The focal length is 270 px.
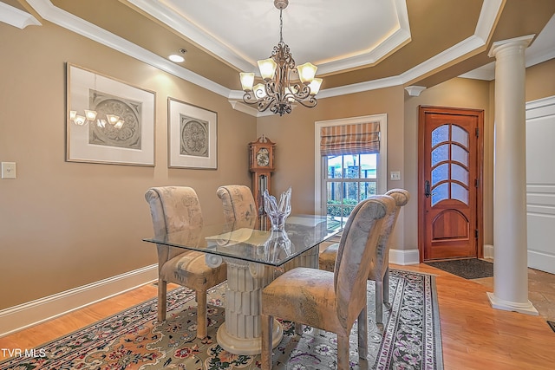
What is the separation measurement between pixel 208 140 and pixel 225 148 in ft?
1.23

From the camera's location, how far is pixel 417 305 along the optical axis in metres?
2.34

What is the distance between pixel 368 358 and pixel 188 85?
332cm

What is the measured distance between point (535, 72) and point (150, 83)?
14.9ft

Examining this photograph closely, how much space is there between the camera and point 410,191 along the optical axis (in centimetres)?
360

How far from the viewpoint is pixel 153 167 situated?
9.64 ft

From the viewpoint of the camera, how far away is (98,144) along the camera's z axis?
243 cm

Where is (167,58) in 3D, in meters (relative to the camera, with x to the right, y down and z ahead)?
(-1.21, -1.40, 2.93)

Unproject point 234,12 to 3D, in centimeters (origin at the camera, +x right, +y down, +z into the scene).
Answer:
(-38, -154, 238)

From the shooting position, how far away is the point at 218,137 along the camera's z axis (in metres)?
3.80

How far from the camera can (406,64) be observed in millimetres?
3111

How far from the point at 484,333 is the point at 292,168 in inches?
118

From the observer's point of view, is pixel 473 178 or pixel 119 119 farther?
pixel 473 178

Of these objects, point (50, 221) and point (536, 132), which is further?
point (536, 132)

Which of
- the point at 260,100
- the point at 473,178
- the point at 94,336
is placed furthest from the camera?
the point at 473,178

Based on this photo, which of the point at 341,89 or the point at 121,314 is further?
the point at 341,89

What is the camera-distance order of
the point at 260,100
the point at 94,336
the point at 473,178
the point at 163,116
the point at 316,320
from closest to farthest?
1. the point at 316,320
2. the point at 94,336
3. the point at 260,100
4. the point at 163,116
5. the point at 473,178

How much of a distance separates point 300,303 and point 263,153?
3.09 metres

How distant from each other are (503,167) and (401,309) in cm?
153

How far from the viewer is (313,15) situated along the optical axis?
95.8 inches

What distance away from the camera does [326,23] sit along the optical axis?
101 inches

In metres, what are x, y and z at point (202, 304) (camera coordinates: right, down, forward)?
(-0.52, 0.83, 1.84)

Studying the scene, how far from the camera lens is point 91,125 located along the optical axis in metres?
2.38
